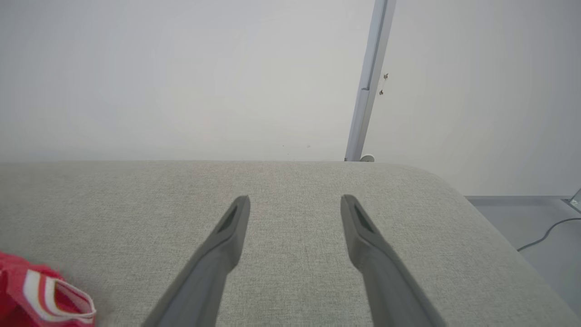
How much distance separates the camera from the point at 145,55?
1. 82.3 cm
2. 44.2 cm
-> 2.
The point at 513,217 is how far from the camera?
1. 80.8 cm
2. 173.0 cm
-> 1.
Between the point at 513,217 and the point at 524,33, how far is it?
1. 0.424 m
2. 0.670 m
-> 2.
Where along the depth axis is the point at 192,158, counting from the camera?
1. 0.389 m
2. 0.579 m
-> 2.
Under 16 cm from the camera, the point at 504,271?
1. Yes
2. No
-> 2.
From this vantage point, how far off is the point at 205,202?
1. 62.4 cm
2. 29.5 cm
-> 2.
